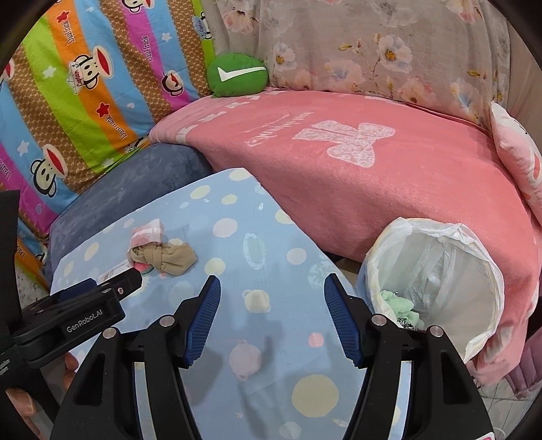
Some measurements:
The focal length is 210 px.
What's the z-distance of the point at (400, 121) from the camera, in m? No need to be exact. -> 0.53 metres
What's the z-distance of the point at (406, 107) from the camera, in m? No need to be exact. -> 0.64 metres
What's the z-distance of the point at (349, 207) from the camera, in m? No need to be exact. -> 0.40 metres
What's the z-distance of the point at (302, 319) from the camera, in m? No need to be exact. -> 0.24 metres
What's the z-distance of the point at (97, 279) from the camera, in m? No need to be exact. -> 0.32 metres
What's the z-distance of the point at (298, 401) from the camera, in m? No need to be exact. -> 0.17 metres
What's the z-distance of the point at (128, 338) from the camera, in m? No need to be exact. -> 0.07 metres
If you stretched a string from the point at (298, 401) straight to the point at (128, 338), how long would it be, in m? No need to be exact. -> 0.20 metres
